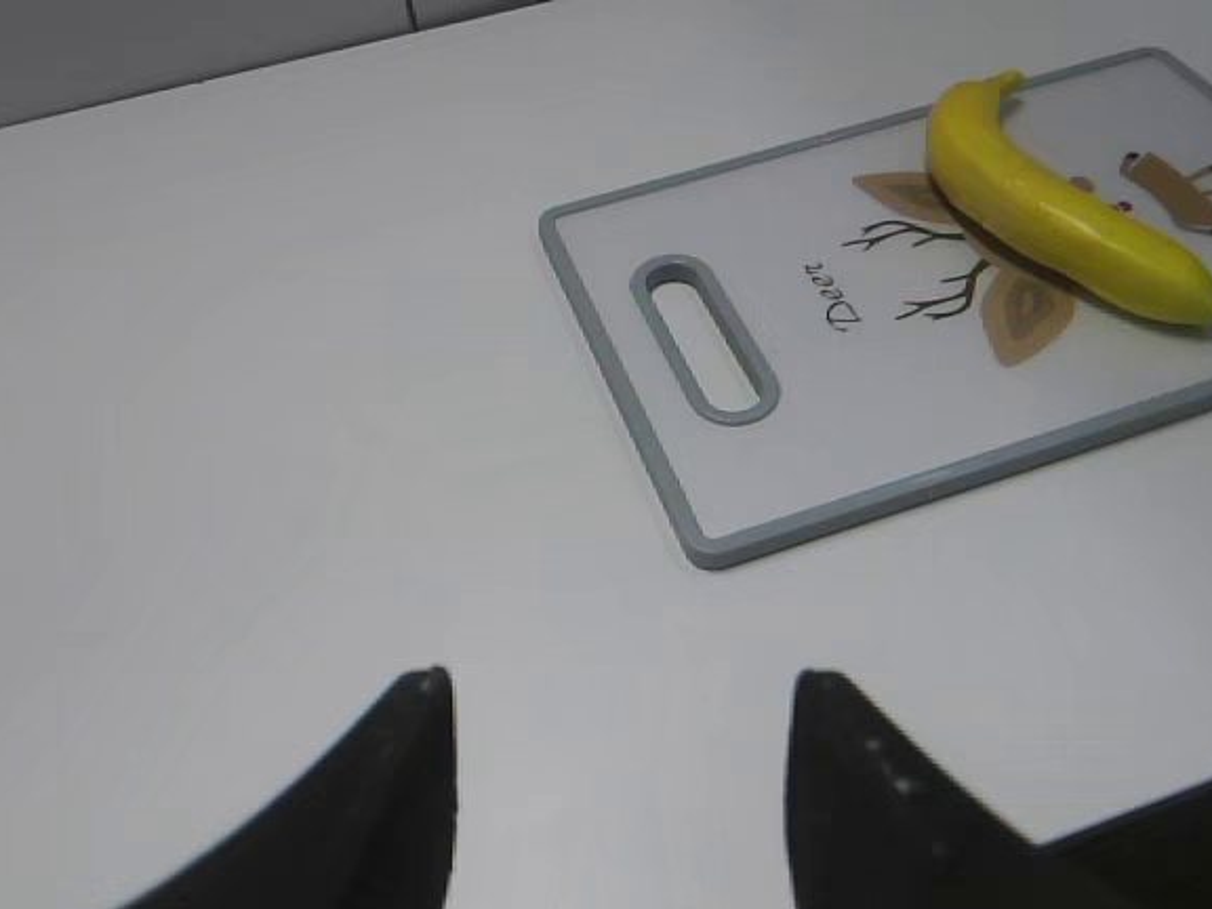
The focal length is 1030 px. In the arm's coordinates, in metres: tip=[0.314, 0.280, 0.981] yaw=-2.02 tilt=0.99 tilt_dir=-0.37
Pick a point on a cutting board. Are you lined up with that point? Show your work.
Cutting board: pixel (916, 367)
Spot straight below the gripper: below the picture
Offset right in the picture: about 0.104 m
Offset up in the picture: about 0.247 m
Picture right, in the arm's axes = (cos(yaw), sin(yaw)) = (cos(-2.02), sin(-2.02)) = (-0.434, -0.901)
Picture up, in the arm's axes = (-sin(yaw), cos(yaw)) = (0.901, -0.434)
Move = offset right * picture right + offset up * picture up = 0.104 * (-0.434, -0.901) + 0.247 * (0.901, -0.434) = (0.177, -0.201) m
New position = tip + move = (0.314, 0.280) + (0.177, -0.201) = (0.491, 0.079) m
Distance to move = sqrt(0.177^2 + (-0.201)^2) = 0.268 m
Lined up (within 0.02 m)? 0.268 >= 0.02, so no
